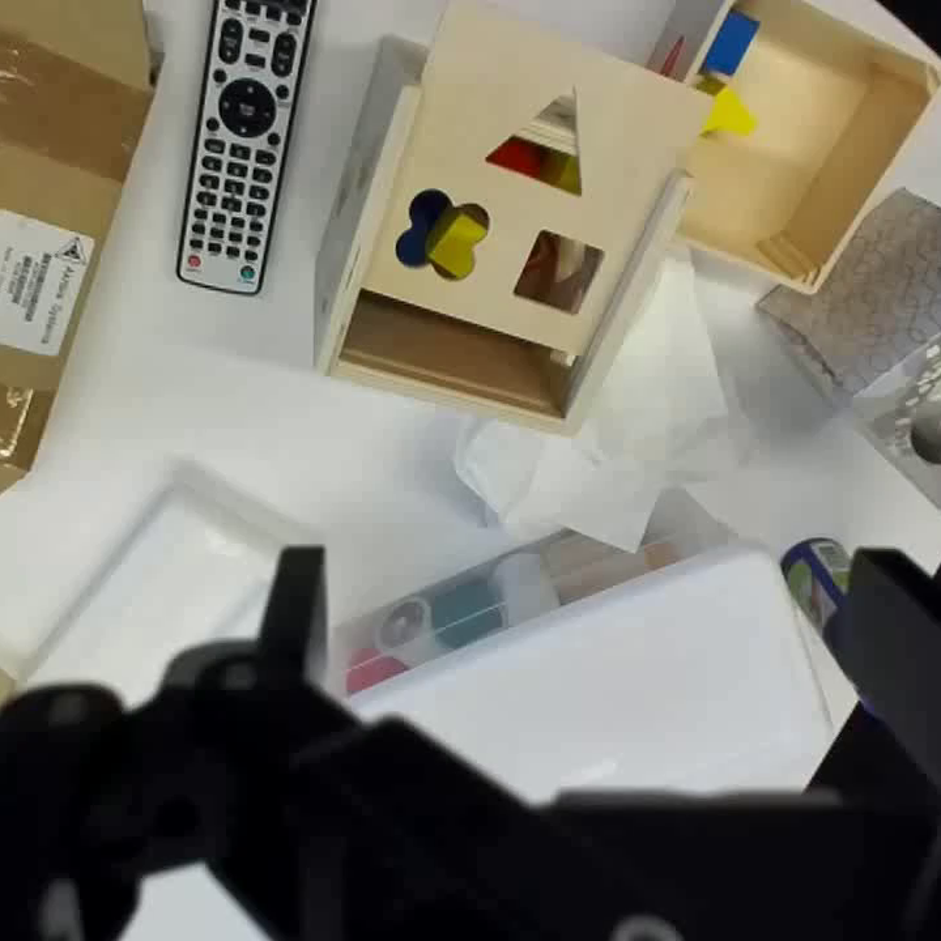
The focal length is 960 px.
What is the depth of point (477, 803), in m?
0.086
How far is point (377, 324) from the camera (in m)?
0.503
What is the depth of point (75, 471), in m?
0.646
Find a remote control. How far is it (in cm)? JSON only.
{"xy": [216, 230], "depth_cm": 55.3}
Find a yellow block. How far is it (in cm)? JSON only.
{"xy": [733, 119], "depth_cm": 53.5}
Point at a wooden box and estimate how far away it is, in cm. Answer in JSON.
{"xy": [582, 224], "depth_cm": 44.3}
